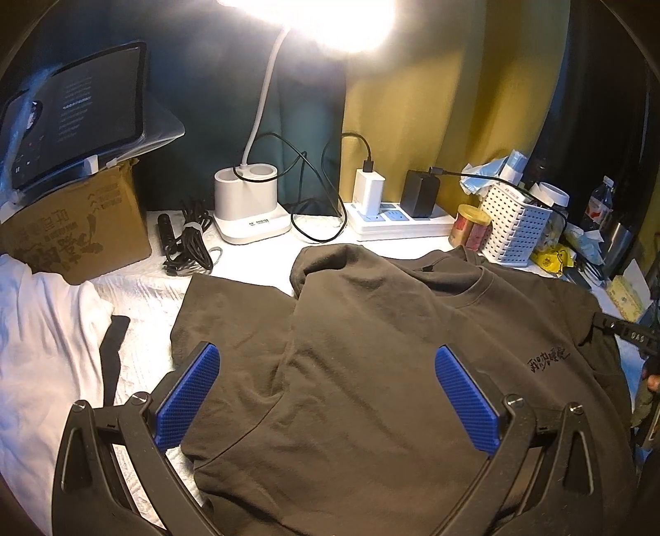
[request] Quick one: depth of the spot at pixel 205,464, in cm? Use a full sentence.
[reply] The camera is separated from the spot at pixel 205,464 by 11.0 cm.
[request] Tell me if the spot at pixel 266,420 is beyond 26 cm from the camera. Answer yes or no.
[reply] no
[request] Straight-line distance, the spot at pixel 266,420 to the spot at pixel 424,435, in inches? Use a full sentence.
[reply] Measured in 3D, the distance from the spot at pixel 266,420 to the spot at pixel 424,435 is 4.7 in.
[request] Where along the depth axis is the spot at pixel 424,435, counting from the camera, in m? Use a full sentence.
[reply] The spot at pixel 424,435 has a depth from the camera of 0.155 m.
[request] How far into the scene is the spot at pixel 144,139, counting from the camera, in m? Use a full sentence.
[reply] From where the picture was taken, the spot at pixel 144,139 is about 0.182 m away.
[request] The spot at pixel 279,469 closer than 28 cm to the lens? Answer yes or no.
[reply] yes
